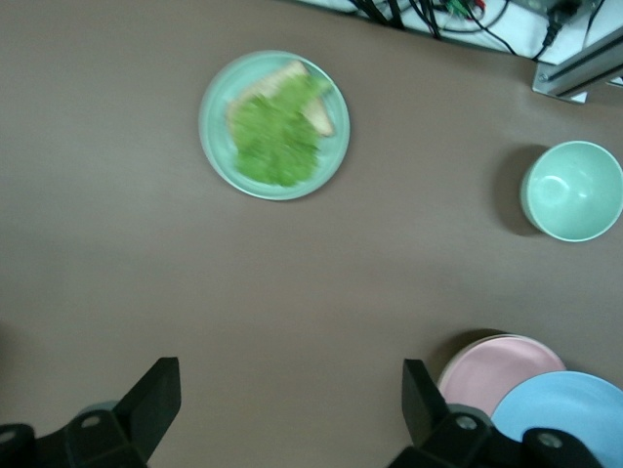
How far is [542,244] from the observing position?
550mm

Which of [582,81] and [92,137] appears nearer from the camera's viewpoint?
[582,81]

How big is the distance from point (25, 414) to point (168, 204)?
371 millimetres

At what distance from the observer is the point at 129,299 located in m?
0.54

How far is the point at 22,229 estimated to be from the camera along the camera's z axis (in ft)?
1.76

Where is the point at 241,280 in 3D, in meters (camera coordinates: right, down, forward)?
(-0.100, 0.067, 0.544)

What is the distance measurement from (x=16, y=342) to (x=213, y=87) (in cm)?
46.1

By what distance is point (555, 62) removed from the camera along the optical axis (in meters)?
0.54

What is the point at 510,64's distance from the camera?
53.9 centimetres

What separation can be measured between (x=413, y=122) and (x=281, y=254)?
267mm

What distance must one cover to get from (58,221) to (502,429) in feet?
2.30

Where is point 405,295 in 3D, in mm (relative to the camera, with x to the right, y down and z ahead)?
(137, 90, 550)

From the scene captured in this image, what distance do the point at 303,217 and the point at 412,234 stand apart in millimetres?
160

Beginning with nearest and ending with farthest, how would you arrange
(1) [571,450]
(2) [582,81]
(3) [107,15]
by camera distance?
(1) [571,450] < (2) [582,81] < (3) [107,15]

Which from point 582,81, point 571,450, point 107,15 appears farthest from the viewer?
point 107,15

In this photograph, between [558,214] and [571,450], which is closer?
[571,450]

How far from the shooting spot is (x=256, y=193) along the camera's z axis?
526 millimetres

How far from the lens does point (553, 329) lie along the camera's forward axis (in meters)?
0.55

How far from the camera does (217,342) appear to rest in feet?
1.79

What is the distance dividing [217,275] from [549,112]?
1.751 ft

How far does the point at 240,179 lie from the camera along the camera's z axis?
1.735 feet

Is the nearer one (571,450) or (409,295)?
(571,450)

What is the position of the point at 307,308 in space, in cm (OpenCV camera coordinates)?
(-0.6, 10.8, 54.8)
